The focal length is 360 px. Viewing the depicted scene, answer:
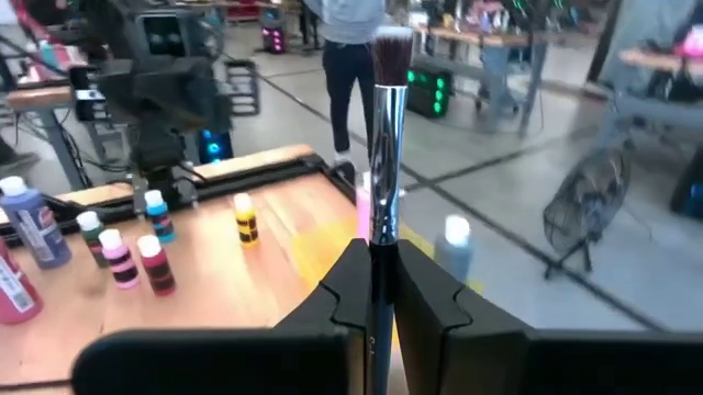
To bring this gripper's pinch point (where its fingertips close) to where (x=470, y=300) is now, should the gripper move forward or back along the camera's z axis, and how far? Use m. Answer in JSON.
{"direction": "back", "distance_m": 0.041}

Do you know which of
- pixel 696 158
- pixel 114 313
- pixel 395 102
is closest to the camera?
pixel 395 102

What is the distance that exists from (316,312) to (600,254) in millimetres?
2336

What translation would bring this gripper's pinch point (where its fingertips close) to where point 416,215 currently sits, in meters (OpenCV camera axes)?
(0.412, 0.112, 2.152)

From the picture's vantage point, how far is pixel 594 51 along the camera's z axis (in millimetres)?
4693

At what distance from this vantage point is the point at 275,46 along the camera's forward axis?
5.973m

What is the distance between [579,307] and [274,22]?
579.7 cm

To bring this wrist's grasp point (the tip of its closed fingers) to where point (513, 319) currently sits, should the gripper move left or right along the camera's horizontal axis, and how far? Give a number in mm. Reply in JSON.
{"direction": "right", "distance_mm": 18}

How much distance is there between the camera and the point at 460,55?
383.2 cm

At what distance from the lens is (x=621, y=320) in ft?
5.112

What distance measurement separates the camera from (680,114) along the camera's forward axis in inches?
88.57

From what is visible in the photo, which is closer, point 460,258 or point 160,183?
point 460,258

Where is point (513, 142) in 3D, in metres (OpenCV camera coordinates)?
(1.480, -0.479, 3.217)

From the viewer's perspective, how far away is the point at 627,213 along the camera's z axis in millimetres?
2259

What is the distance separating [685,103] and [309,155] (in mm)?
2873

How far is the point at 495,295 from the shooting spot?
5.561 ft

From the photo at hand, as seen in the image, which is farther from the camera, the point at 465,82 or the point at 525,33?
the point at 465,82

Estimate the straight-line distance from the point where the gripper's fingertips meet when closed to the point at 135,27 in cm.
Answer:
37.3

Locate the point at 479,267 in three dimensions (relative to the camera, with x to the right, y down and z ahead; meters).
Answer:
(0.676, 0.378, 1.859)

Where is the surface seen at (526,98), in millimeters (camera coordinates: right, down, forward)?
(1741, -955, 3496)

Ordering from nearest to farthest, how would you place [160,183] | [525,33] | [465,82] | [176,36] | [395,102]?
[395,102] → [176,36] → [160,183] → [525,33] → [465,82]

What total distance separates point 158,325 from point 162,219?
0.692 feet

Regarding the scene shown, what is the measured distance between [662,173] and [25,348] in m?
3.607

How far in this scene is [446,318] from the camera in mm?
63

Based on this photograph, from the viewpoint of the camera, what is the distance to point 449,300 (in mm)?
68

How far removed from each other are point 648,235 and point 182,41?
2589 mm

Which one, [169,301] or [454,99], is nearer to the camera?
[169,301]
